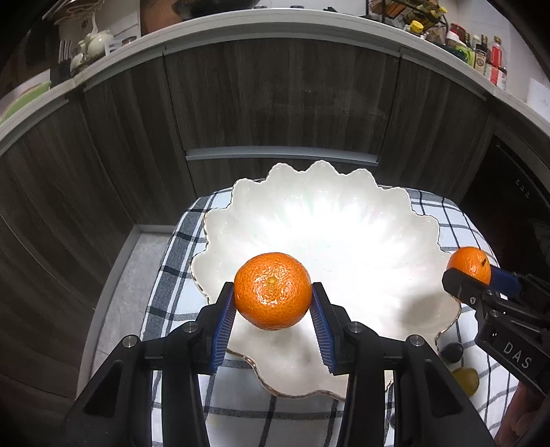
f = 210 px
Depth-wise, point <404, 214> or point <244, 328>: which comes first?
point <244, 328>
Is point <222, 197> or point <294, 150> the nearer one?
point <222, 197>
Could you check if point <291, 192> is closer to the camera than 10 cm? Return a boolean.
false
